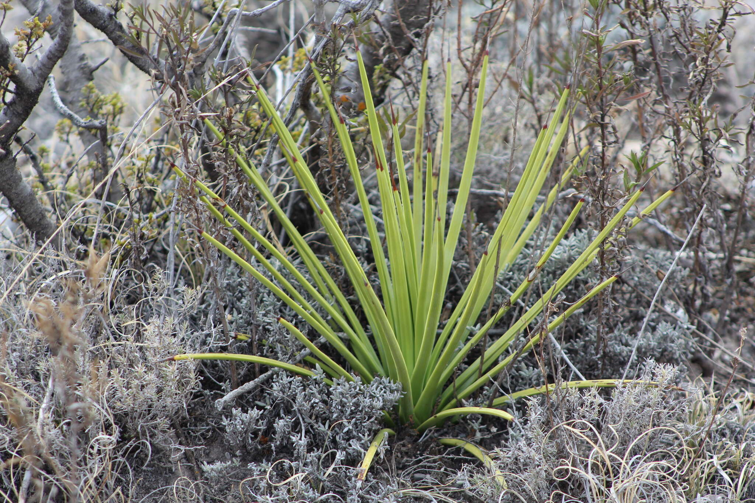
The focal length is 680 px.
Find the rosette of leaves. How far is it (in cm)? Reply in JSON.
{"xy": [411, 263], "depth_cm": 78.9}
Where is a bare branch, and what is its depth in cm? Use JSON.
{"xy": [70, 111], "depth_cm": 89.1}
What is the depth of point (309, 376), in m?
0.788
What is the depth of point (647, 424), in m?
0.737
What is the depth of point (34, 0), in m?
0.994
